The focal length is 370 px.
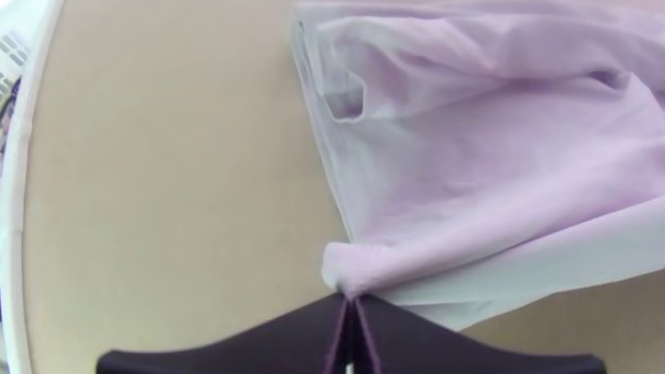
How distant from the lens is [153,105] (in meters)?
0.266

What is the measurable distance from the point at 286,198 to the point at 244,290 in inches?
2.65

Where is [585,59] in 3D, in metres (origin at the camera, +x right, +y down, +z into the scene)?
(0.227, -0.120, 0.265)

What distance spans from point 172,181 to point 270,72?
0.110m

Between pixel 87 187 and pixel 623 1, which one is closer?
pixel 87 187

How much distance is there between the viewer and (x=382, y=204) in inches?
9.52

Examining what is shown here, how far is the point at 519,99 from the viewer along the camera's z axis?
10.38 inches

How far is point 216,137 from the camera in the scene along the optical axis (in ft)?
0.845

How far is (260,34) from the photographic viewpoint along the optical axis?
28.3 centimetres

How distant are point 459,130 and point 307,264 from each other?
0.144 meters

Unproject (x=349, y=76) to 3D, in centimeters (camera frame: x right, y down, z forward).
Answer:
(1.1, -7.9, 25.5)

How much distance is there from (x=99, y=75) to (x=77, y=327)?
0.214 metres

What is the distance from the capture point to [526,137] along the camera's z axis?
0.833 feet

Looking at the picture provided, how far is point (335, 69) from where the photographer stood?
25.7 cm

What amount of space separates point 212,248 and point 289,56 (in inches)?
6.11

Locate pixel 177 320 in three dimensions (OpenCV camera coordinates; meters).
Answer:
(-0.105, 0.089, 0.222)

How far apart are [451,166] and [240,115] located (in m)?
0.155

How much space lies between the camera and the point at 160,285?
0.229m

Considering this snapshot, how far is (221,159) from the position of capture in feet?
0.831

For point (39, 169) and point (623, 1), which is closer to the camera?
point (39, 169)
